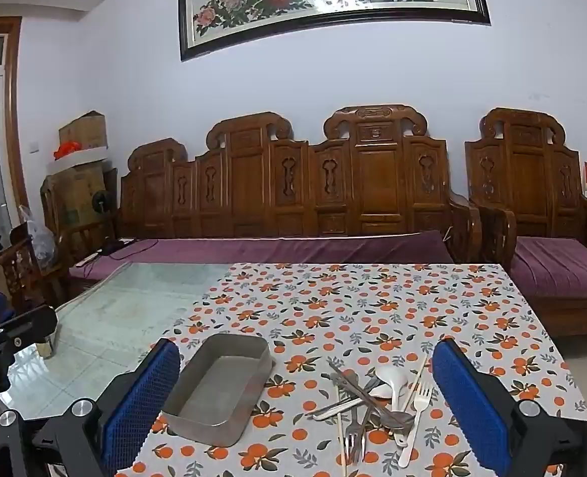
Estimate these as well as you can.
**Question:** How much distance separates the camera from the spot at pixel (76,95), in cm?
**Answer:** 199 cm

**Question:** What is the distance between the camera and the spot at pixel (176,12), in cm?
**Answer:** 157 cm

**Question:** From this vantage point, how far off is the spot at pixel (106,101), in cm?
**Answer:** 194 cm

